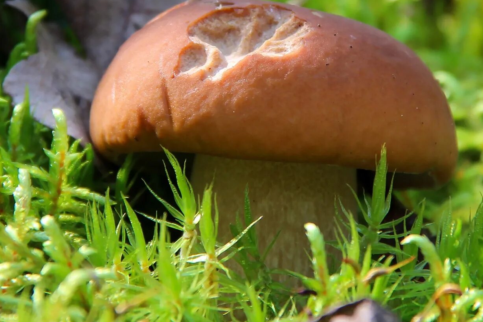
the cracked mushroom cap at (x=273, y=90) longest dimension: 55 millimeters
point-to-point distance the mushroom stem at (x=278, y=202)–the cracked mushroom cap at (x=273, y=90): 26 millimeters
